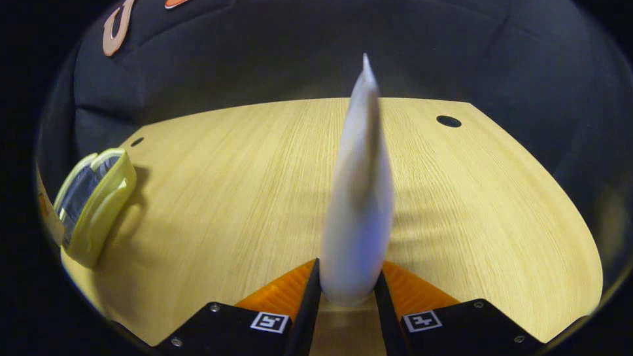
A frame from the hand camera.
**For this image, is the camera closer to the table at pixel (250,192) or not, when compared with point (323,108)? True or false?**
True.

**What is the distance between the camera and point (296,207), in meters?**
Around 0.235 m.

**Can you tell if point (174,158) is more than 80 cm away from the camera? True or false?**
False.

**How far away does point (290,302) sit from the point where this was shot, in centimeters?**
Around 9.0 cm.

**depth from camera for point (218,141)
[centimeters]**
Around 37.4 cm.

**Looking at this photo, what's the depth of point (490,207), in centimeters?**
Around 18.9 cm.

